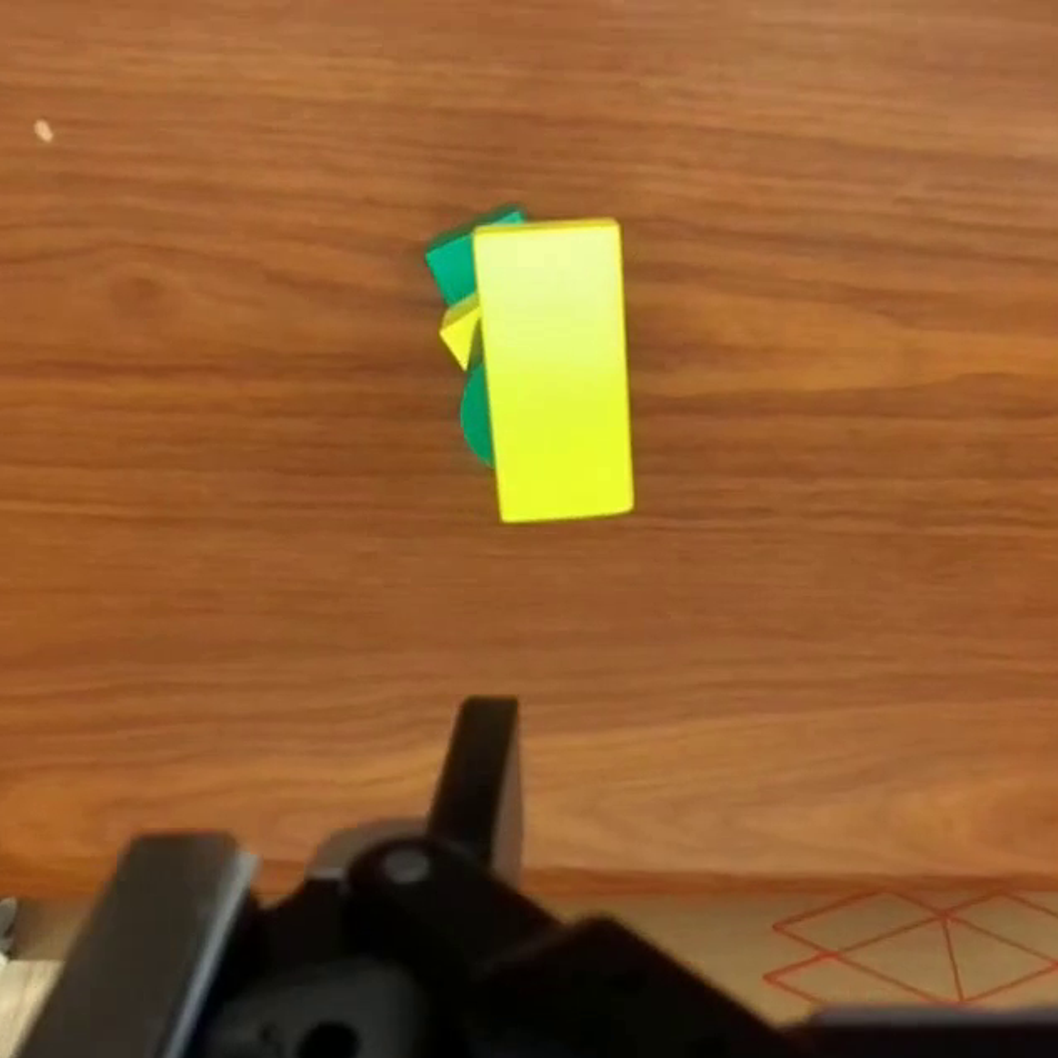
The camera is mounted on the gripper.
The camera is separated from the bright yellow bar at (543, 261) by 22.5 centimeters.
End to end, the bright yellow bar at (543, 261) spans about 5.7 centimeters.
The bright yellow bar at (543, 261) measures 2.6 centimeters across.
